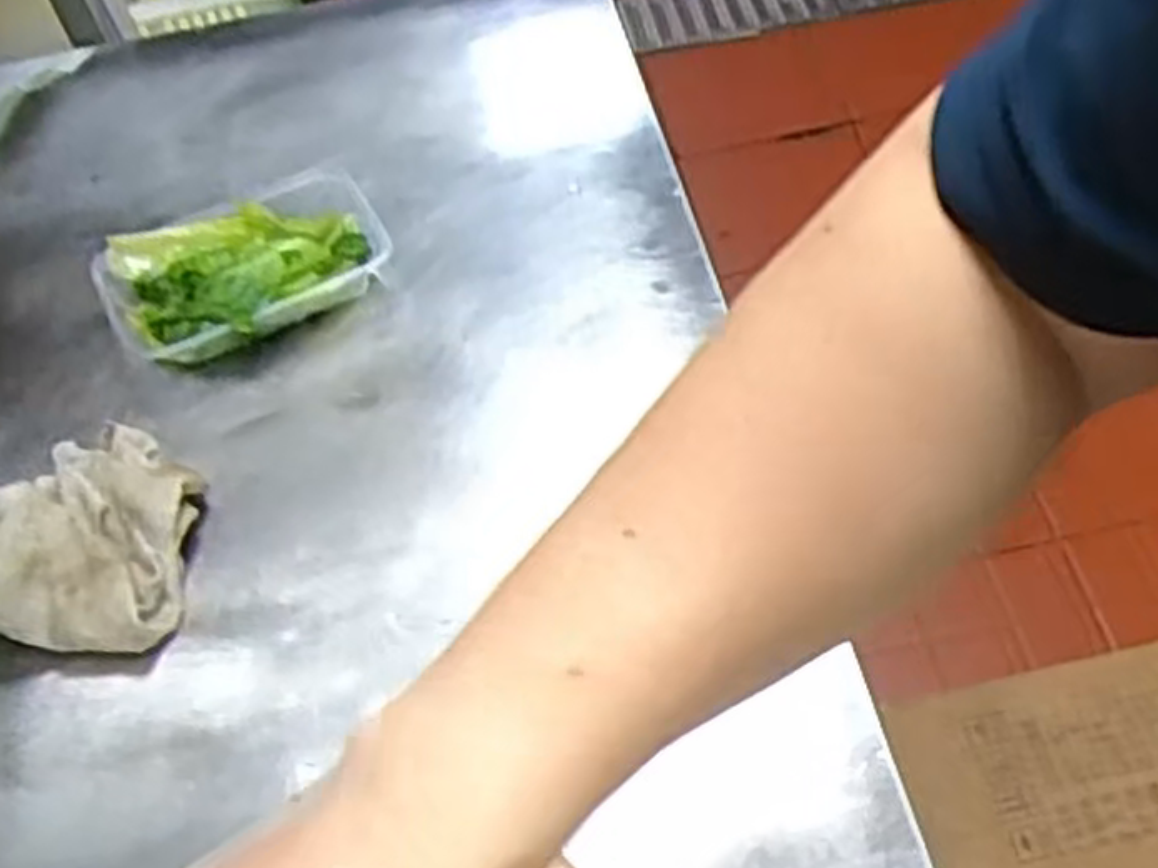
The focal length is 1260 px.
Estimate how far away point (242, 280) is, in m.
0.721
